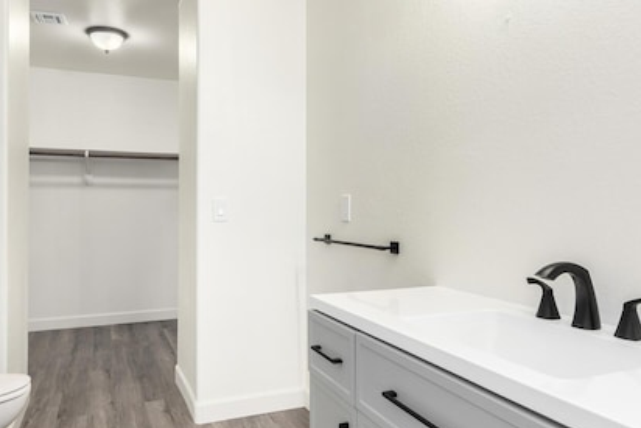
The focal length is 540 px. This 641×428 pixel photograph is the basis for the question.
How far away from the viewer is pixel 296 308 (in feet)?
10.1

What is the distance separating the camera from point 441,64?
183cm

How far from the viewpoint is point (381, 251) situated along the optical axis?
7.43 ft

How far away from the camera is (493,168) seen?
158cm

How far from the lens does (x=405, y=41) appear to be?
6.76ft

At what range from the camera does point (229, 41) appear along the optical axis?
2.92 meters

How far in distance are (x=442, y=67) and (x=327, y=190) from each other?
3.69 feet

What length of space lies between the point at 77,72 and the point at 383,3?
3989 mm

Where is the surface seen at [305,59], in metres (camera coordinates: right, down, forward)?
(-0.08, -0.88, 3.08)

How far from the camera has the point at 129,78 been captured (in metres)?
5.45

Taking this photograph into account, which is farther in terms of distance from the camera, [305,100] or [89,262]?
[89,262]

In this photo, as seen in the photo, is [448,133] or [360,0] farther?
[360,0]

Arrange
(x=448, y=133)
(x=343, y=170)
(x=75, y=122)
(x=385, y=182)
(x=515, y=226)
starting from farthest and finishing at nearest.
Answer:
(x=75, y=122)
(x=343, y=170)
(x=385, y=182)
(x=448, y=133)
(x=515, y=226)

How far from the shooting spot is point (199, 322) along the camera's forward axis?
113 inches

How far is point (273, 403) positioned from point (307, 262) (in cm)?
80

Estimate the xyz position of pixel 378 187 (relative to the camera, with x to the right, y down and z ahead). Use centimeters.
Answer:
(25, -11, 227)

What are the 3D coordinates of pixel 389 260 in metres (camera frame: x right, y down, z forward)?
(0.29, 0.19, 2.20)

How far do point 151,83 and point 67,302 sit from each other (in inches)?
88.8

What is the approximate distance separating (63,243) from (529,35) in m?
4.86

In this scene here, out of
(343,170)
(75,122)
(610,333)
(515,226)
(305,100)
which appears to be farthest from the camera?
(75,122)

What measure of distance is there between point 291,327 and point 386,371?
1904mm

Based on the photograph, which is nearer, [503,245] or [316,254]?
[503,245]

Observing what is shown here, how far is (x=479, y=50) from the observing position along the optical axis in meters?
1.64
